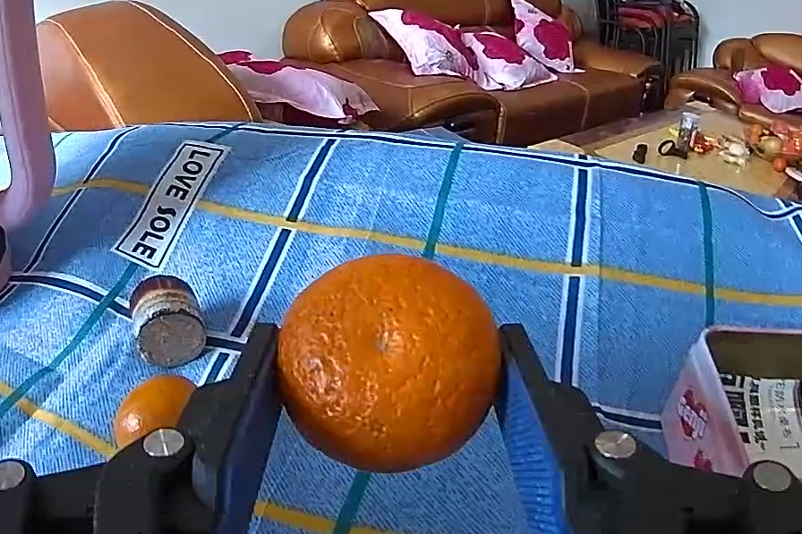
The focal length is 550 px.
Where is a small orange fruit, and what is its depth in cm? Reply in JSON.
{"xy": [389, 360], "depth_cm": 9.6}
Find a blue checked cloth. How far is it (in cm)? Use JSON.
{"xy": [613, 263], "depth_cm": 26.9}
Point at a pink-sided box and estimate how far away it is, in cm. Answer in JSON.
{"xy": [698, 420], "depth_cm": 17.0}
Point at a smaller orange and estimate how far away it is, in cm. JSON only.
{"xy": [156, 404], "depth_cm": 17.8}
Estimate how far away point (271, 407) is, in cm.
9.9
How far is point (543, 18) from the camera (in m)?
2.89
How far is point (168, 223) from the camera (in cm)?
30.4
